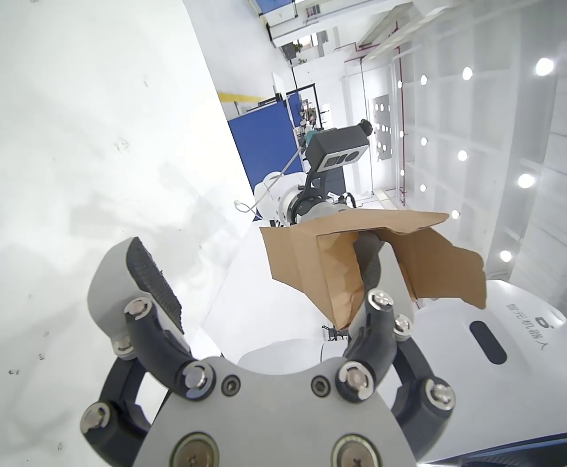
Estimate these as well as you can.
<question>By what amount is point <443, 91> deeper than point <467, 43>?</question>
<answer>0.93 m</answer>
